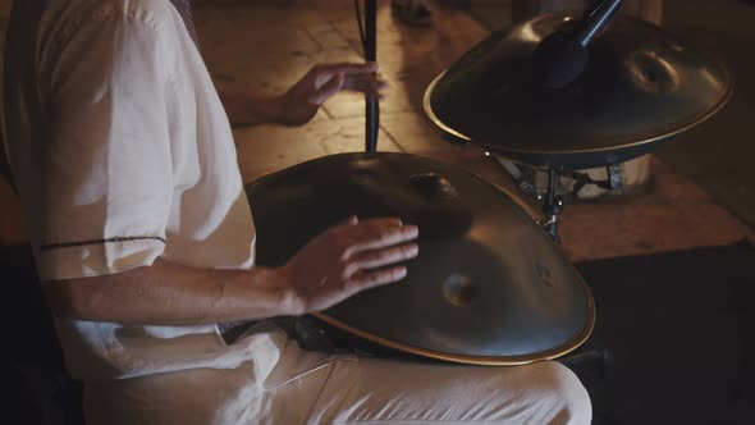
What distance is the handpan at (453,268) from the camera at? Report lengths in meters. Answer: 1.59
